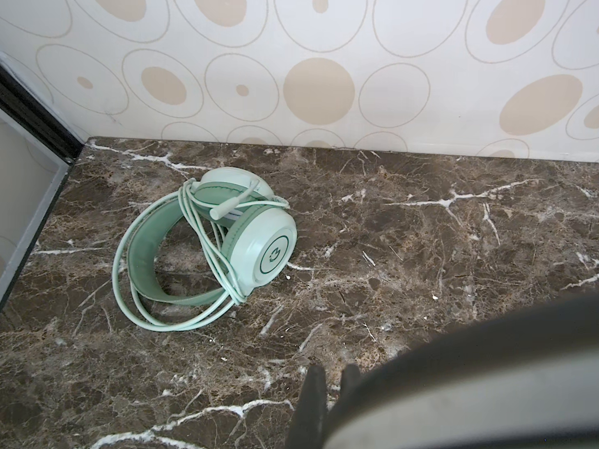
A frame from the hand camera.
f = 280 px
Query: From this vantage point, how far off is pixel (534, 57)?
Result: roughly 32.0 cm
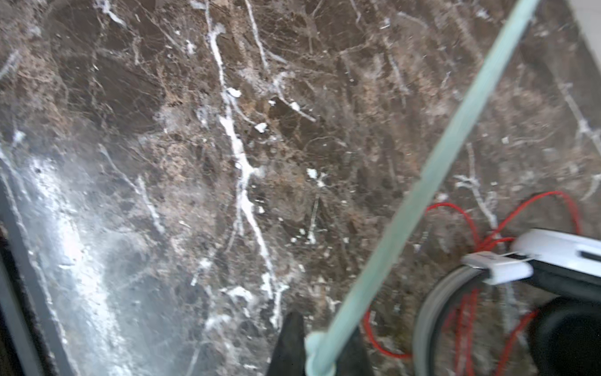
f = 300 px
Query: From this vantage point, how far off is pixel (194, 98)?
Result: roughly 26.7 cm
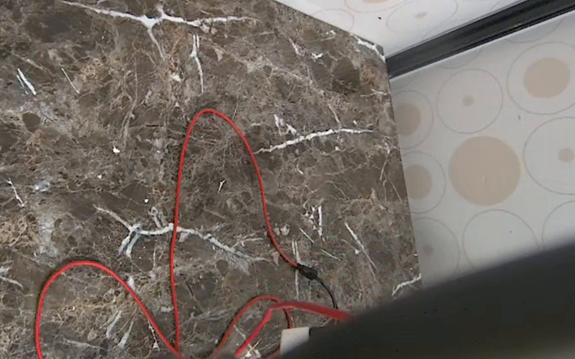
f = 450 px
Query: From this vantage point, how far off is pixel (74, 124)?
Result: roughly 39.6 cm
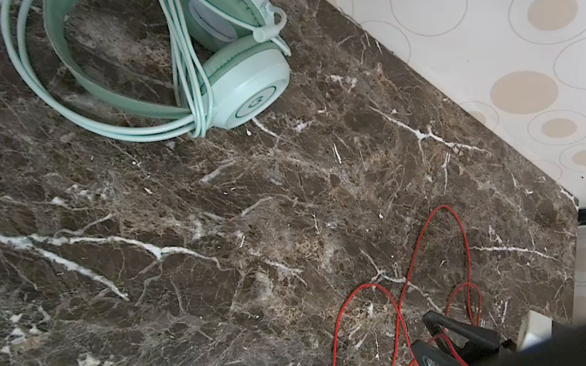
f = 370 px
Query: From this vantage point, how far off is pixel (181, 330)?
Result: roughly 40.0 cm
